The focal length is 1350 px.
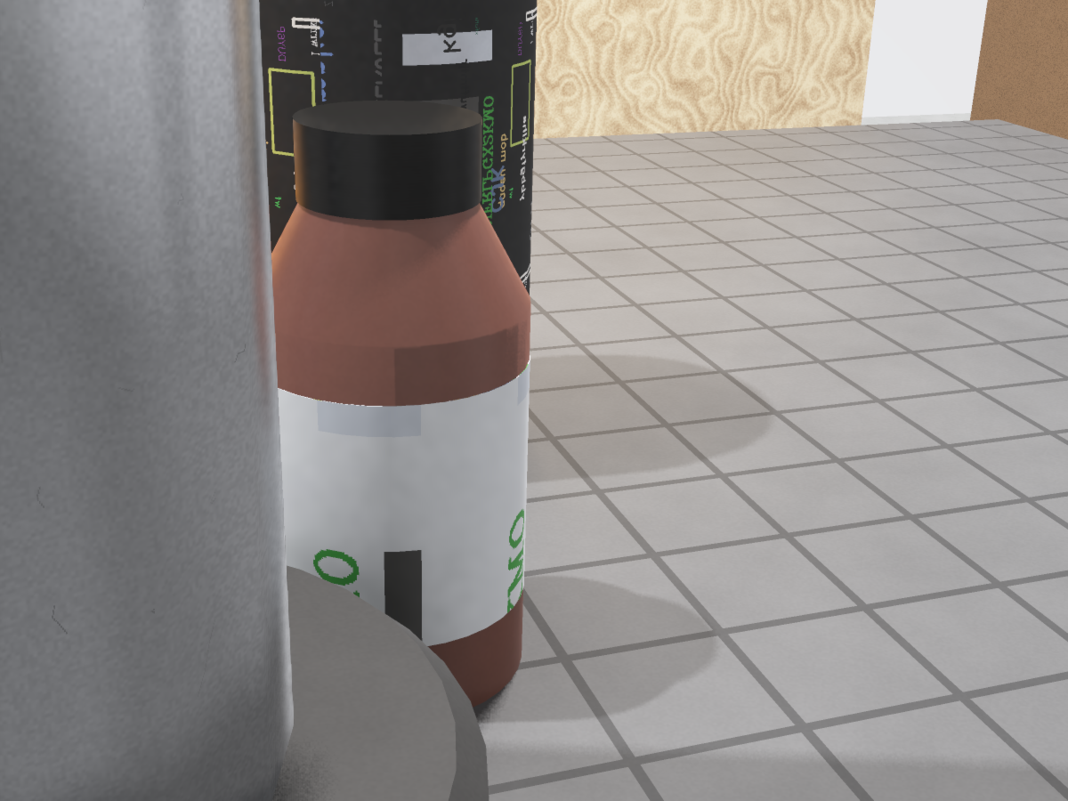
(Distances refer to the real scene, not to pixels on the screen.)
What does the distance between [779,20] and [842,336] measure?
53.6 cm

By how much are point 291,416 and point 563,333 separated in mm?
213

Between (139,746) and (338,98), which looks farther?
(338,98)

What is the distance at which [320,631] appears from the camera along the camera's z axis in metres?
0.19

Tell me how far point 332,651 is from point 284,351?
49mm

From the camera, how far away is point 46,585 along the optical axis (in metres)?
0.12

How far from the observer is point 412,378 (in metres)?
0.21

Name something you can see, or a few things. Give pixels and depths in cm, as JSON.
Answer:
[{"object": "bottle", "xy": [405, 380], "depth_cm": 20.7}]

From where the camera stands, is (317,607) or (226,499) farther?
(317,607)

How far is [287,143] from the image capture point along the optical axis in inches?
11.17

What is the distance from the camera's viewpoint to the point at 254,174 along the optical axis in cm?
13.8

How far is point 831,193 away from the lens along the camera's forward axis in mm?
606

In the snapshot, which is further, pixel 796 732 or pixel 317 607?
pixel 796 732

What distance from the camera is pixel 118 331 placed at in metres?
0.12

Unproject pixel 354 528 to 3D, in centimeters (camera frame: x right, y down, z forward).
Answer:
(-2.9, 2.0, 21.6)

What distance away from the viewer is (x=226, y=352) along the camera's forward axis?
0.438 ft

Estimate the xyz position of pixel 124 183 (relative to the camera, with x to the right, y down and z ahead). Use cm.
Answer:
(-3.5, -1.9, 11.6)

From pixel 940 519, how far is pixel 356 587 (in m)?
0.15
